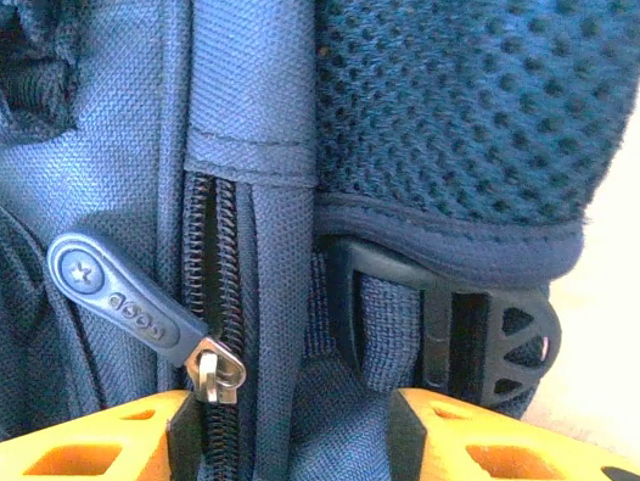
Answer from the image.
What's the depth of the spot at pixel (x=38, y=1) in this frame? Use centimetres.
Approx. 7.4 cm.
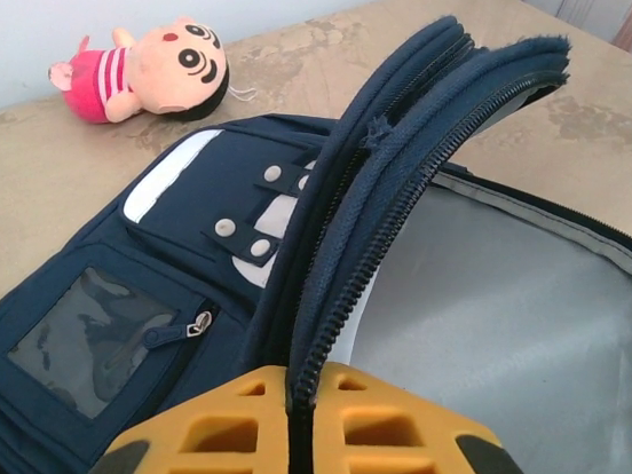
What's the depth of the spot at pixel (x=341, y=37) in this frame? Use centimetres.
Approx. 63.8 cm.
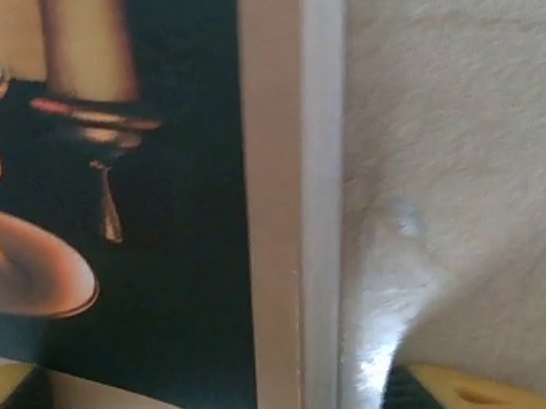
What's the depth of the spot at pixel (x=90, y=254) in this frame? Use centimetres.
Approx. 8.8 cm.
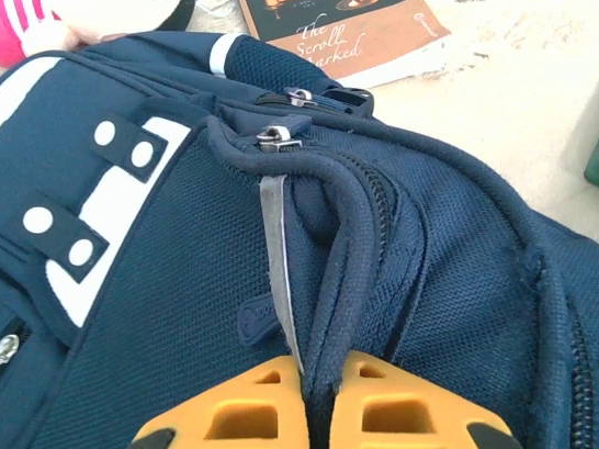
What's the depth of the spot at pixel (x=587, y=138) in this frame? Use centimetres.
Approx. 31.4 cm.
